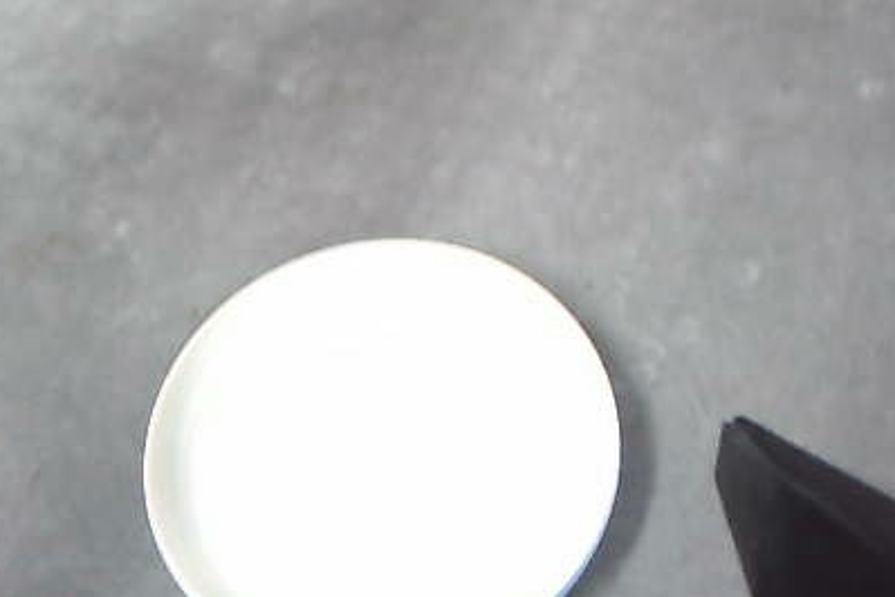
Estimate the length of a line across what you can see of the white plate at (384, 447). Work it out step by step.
True size: about 20.5 cm
Edges: (144, 461), (617, 461)
Size in pixels = 617 - 144 = 473 px
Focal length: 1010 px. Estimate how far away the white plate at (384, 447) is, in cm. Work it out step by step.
Distance from the camera = focal length * true size / size in pixels = 1010 * 20.5 / 473 = 43.8 cm
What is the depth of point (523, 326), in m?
0.473
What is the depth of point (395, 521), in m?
0.436
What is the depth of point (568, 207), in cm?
52.4
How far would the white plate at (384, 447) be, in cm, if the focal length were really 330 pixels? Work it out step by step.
Distance from the camera = focal length * true size / size in pixels = 330 * 20.5 / 473 = 14.3 cm
